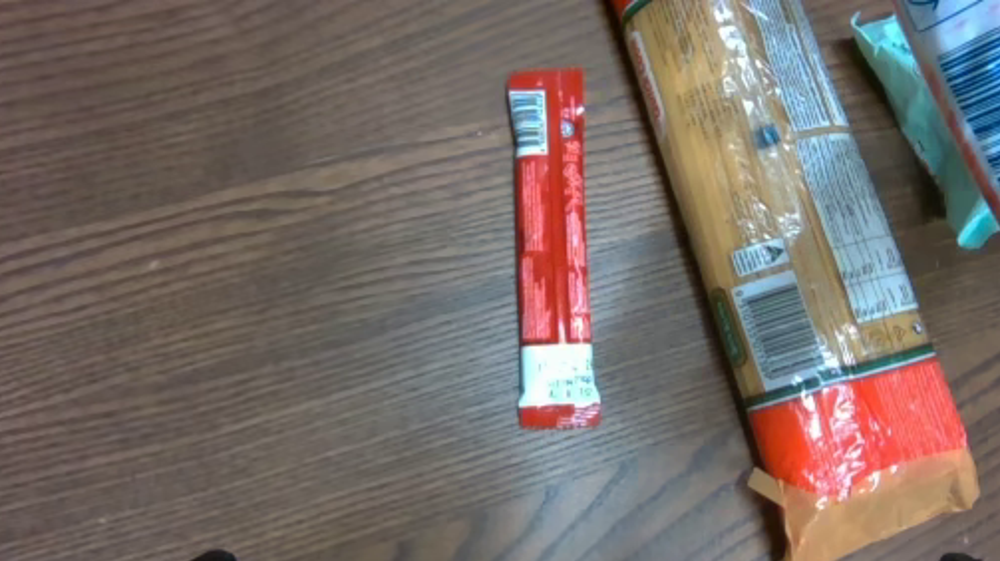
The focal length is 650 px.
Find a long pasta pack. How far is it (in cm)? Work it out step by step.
Position in the image: (816, 307)
Edge pixels: (706, 287), (885, 222)
Size in the image = sqrt((885 - 706)**2 + (287 - 222)**2) = 190 px
Physical size ~ 7.8 cm
Depth = focal length * physical size / size in the image = 650 * 7.8 / 190 = 26.7 cm
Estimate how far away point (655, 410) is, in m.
0.276
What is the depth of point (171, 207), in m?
0.265
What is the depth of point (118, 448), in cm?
24.8
